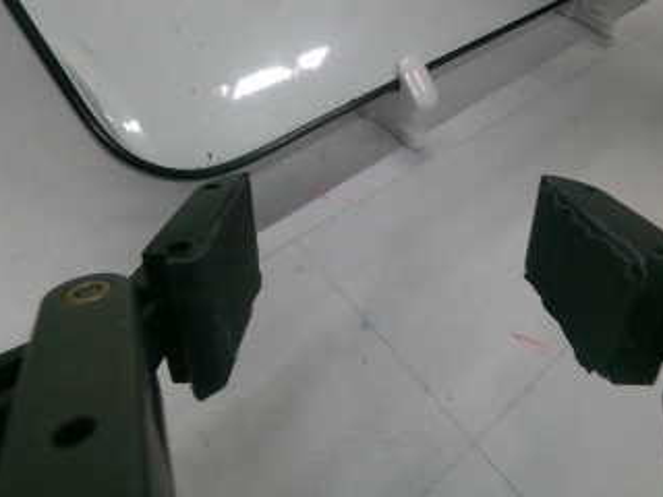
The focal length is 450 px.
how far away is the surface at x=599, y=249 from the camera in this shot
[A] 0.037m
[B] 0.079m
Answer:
[B] 0.079m
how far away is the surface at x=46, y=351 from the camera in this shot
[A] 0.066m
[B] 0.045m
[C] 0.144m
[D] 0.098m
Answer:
[A] 0.066m
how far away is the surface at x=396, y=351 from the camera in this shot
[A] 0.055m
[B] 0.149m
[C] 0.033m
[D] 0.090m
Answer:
[B] 0.149m
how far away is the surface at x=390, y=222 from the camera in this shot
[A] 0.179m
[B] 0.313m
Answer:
[A] 0.179m
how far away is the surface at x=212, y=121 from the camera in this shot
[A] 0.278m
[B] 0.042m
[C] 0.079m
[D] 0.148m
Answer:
[D] 0.148m
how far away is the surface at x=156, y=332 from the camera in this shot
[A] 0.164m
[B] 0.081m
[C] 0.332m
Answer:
[B] 0.081m
